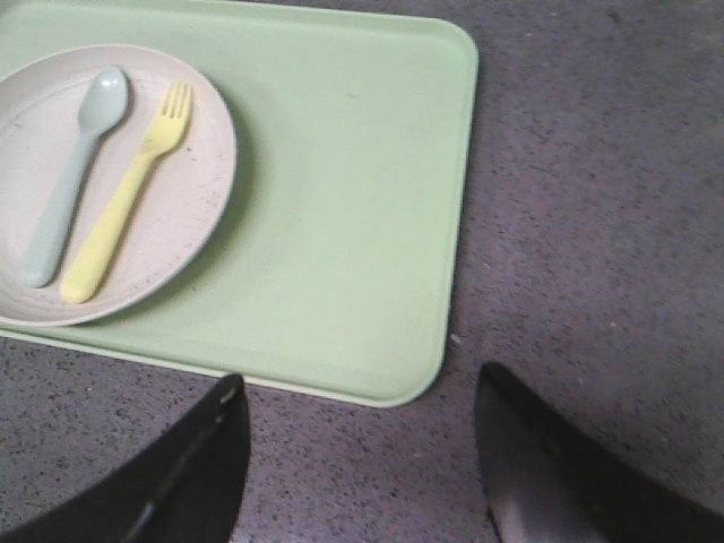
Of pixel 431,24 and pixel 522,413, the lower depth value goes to pixel 522,413.
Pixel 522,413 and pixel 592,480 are 1.9 cm apart.
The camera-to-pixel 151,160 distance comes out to 36.2 cm.
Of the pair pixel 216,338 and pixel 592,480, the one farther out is pixel 216,338.
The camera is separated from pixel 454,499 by 28.5 cm.
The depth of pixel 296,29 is 40.8 cm.
